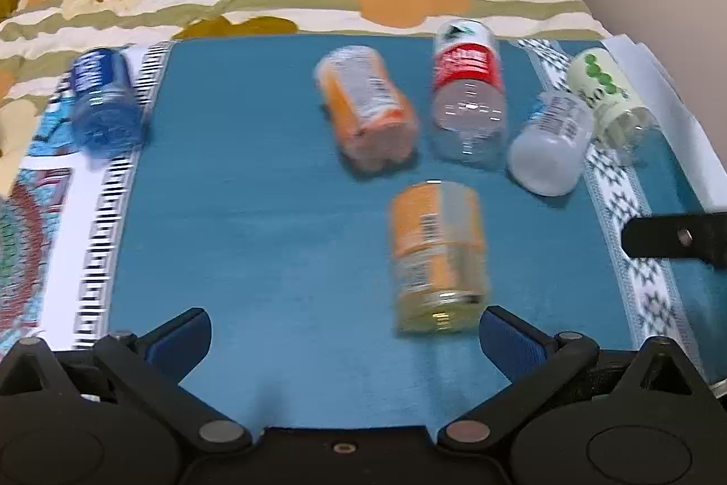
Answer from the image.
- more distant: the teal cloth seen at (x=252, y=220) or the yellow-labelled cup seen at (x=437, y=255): the teal cloth
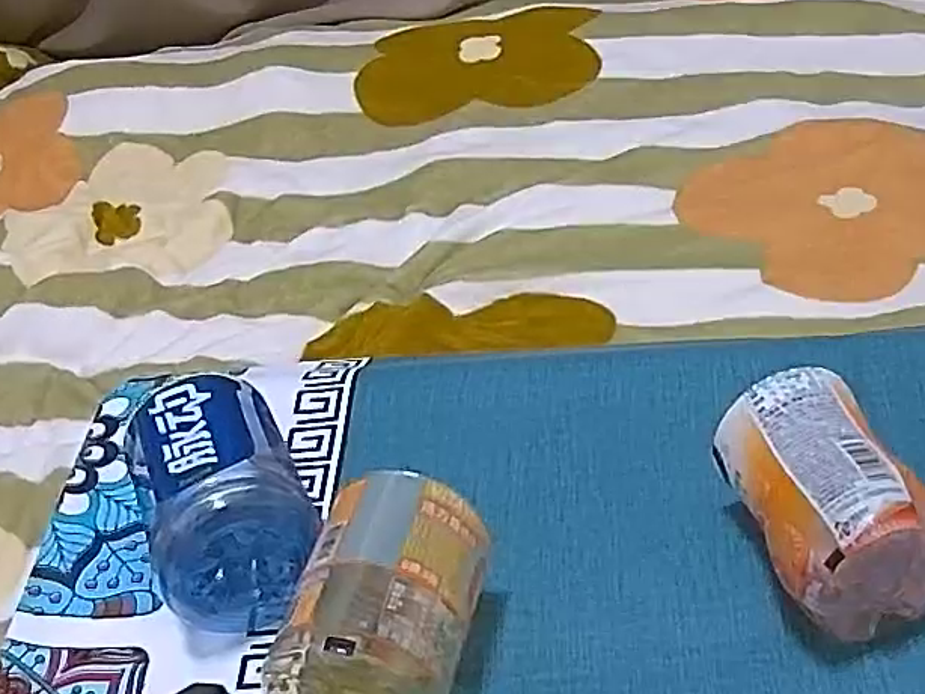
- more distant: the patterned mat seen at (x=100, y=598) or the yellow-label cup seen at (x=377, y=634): the patterned mat
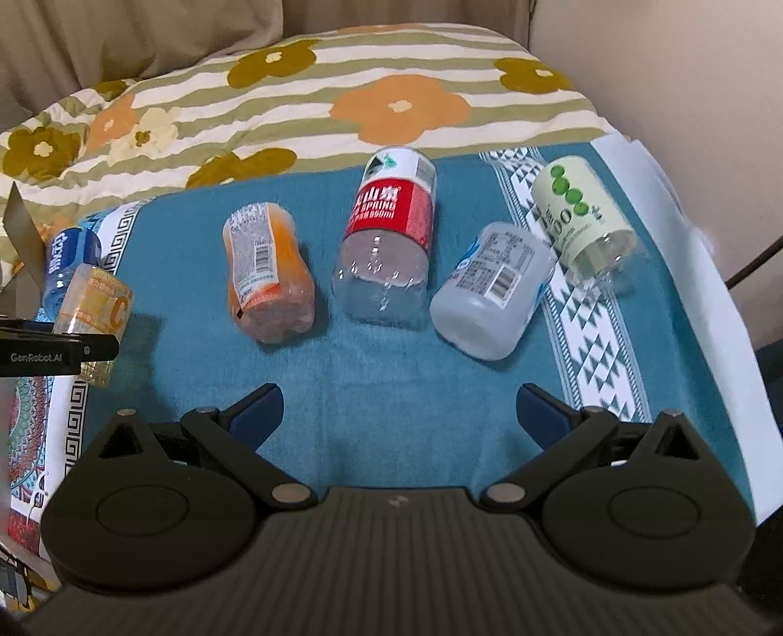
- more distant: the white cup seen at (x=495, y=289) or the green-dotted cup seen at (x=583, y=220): the green-dotted cup
